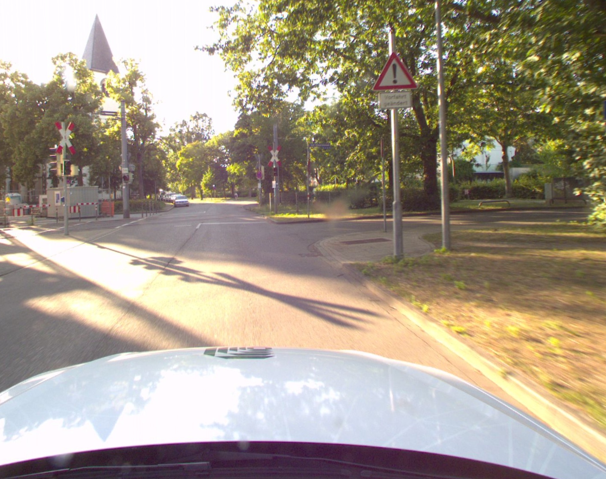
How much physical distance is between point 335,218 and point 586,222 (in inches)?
349

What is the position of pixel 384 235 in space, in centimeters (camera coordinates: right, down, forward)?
(226, -17, 1292)

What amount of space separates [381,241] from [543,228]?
15.7ft

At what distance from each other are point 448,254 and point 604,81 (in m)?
5.83

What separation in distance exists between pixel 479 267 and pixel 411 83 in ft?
11.4

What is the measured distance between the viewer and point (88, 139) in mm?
36539

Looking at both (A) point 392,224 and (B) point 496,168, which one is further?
(B) point 496,168

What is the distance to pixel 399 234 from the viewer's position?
42.6 feet

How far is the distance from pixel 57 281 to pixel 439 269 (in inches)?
274

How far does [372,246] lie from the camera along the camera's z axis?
10925 mm

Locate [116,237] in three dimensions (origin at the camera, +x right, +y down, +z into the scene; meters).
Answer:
(-6.86, -0.02, 14.45)

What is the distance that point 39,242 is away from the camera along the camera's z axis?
13368 millimetres

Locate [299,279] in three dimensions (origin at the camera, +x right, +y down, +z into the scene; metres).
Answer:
(-0.12, 0.67, 7.48)

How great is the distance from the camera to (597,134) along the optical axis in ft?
35.0

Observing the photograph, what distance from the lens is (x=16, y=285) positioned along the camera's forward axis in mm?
6898

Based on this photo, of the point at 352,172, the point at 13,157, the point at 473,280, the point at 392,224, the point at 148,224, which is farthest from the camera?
the point at 13,157

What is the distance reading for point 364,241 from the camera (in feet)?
38.8

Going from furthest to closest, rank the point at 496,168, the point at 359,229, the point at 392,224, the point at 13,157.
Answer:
1. the point at 496,168
2. the point at 13,157
3. the point at 392,224
4. the point at 359,229

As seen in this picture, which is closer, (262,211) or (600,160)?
(600,160)

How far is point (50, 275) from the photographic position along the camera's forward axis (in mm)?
7948

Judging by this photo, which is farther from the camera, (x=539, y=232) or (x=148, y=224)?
(x=148, y=224)

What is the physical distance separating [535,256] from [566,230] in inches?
186

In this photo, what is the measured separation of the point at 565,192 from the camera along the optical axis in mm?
24827
